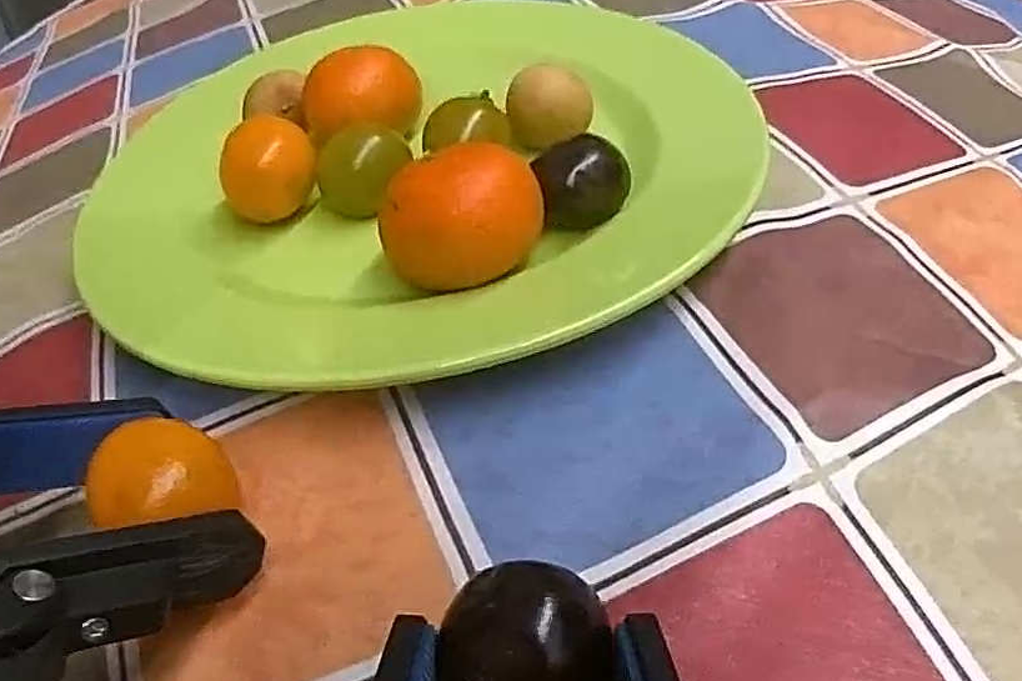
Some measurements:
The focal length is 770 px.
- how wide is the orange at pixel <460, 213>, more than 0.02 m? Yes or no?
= yes
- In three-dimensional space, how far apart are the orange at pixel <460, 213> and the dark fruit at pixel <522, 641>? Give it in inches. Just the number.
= 4.0
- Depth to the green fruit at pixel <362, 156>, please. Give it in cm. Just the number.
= 20.5
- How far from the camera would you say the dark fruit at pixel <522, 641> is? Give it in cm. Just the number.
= 10.9
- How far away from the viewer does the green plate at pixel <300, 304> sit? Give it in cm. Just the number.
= 19.2
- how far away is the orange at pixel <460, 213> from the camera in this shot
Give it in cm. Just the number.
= 17.0
